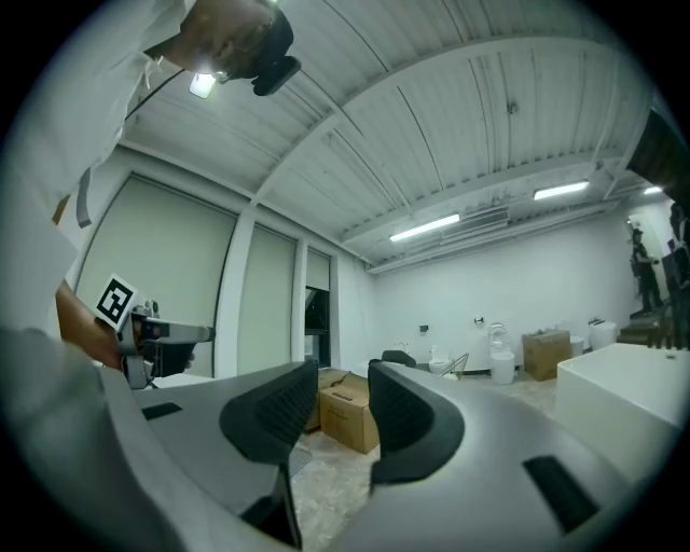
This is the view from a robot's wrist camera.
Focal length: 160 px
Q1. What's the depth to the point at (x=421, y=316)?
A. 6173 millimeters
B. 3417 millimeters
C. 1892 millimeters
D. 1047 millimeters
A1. B. 3417 millimeters

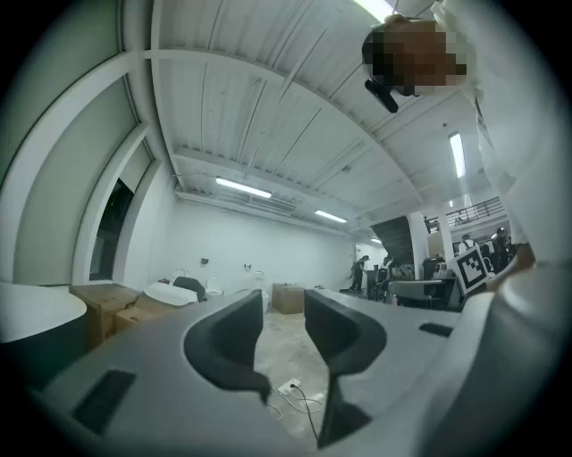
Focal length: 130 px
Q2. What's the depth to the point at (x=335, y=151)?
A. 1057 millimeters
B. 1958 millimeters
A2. B. 1958 millimeters

